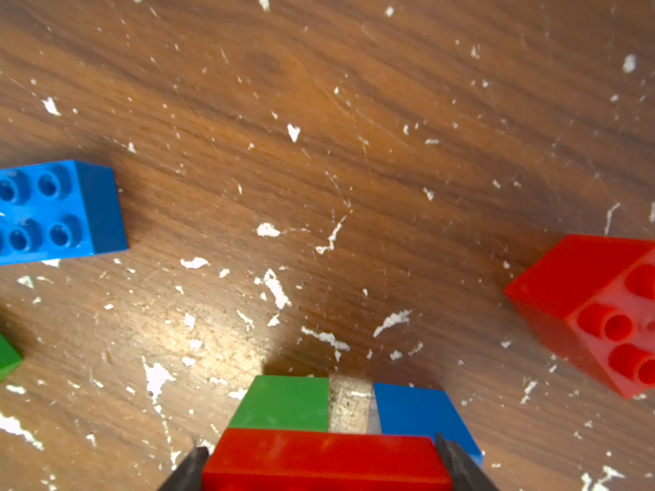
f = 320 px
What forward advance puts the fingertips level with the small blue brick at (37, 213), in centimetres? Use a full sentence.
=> The small blue brick at (37, 213) lies ahead of the gripper tips, along the gripper axis, by 5 centimetres.
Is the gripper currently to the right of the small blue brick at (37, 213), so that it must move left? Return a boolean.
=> true
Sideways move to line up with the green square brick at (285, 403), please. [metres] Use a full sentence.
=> To line the gripper up with the green square brick at (285, 403), it needs to move 0.01 metres left.
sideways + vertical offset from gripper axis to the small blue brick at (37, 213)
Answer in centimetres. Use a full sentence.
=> To center the small blue brick at (37, 213) on the tool axis, the gripper moves 10 centimetres left and 6 centimetres up.
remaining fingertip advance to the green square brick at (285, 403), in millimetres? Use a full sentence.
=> Looking down the gripper's axis, the fingertips are behind the green square brick at (285, 403) by 21 millimetres.
